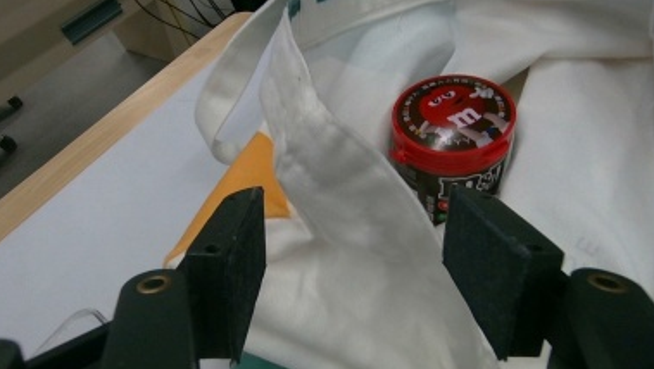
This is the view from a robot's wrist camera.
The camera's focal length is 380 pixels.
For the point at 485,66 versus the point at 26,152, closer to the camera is the point at 485,66.
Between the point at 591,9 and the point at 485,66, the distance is 2.9 inches.
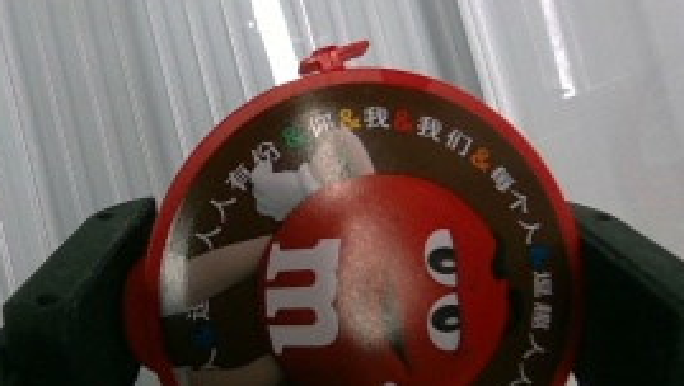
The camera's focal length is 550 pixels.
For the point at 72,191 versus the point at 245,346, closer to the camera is the point at 245,346.
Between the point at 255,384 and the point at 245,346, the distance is 0.2 inches.
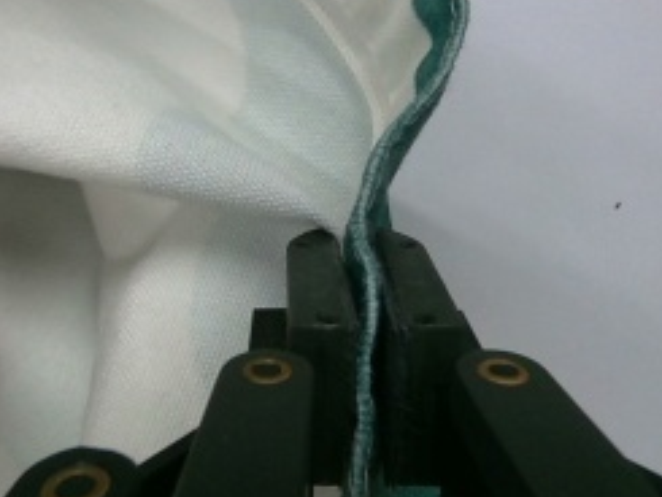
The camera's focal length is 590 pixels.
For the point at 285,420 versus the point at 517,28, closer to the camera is the point at 285,420.
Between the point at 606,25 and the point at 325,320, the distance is 7.3 inches.
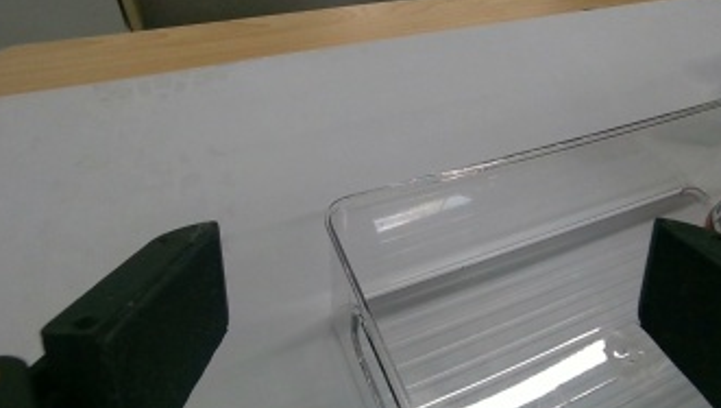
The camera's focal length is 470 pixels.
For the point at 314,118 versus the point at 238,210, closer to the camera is the point at 238,210.
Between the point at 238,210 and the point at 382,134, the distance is 4.2 inches.
